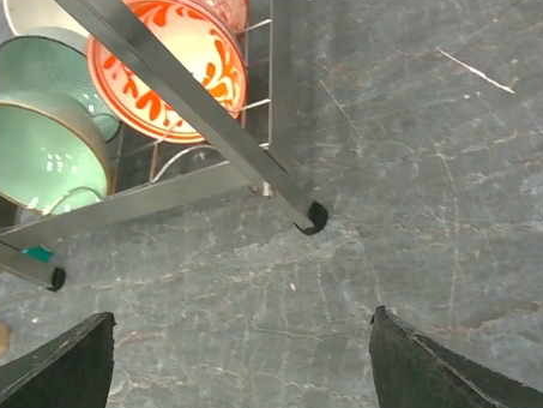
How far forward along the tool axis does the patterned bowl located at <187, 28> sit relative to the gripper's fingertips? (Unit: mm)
That'd be 290 mm.
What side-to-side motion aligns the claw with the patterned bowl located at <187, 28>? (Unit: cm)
That's 4.2 cm left.
